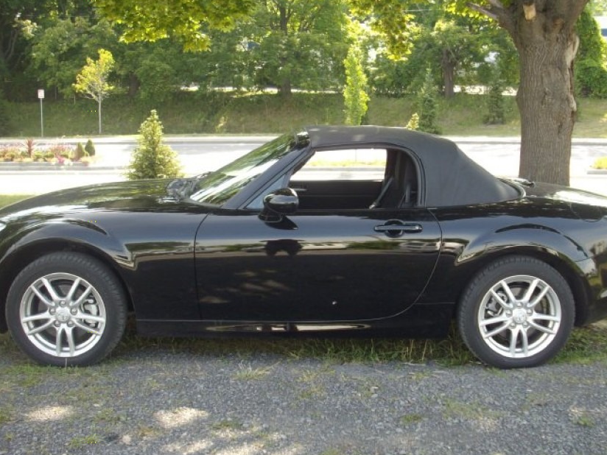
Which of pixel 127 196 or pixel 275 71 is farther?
pixel 275 71

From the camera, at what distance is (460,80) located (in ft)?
133

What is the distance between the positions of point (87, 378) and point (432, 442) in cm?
205

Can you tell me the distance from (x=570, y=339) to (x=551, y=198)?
1043 mm

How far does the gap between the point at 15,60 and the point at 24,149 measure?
23757 millimetres

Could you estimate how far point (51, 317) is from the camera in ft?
14.0

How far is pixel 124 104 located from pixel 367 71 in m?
14.6

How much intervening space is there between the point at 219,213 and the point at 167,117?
3784cm

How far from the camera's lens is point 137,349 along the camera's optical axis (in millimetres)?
4636

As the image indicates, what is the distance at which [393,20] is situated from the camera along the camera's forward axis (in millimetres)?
11559

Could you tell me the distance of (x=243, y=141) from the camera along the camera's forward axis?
99.8 feet

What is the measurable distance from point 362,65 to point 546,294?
37905 mm

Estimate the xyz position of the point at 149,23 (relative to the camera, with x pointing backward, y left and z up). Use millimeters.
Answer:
(-9890, 2151, 2862)

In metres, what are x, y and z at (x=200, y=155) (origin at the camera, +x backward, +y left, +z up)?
(-24.84, 3.64, 2.54)

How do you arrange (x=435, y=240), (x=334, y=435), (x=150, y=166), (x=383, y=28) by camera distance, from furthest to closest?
(x=150, y=166) > (x=383, y=28) > (x=435, y=240) > (x=334, y=435)

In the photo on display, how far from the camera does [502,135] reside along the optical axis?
31775 mm

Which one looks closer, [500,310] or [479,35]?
[500,310]

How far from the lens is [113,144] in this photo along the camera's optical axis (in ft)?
98.4

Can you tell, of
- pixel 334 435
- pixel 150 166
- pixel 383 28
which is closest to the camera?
pixel 334 435

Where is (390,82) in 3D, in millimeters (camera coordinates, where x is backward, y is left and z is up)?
(-40706, -5085, 8420)

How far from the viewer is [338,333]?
4.34m

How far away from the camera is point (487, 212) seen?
14.4 feet
